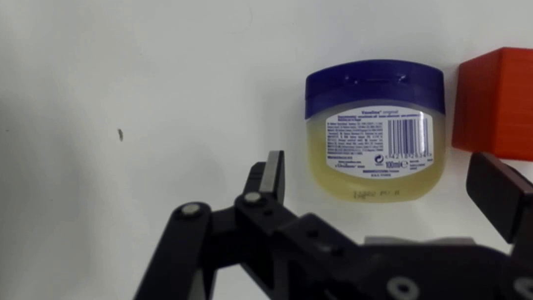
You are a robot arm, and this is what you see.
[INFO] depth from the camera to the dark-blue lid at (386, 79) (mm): 157
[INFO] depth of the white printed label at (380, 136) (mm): 159
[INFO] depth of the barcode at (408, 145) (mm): 159
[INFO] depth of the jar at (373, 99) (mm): 158
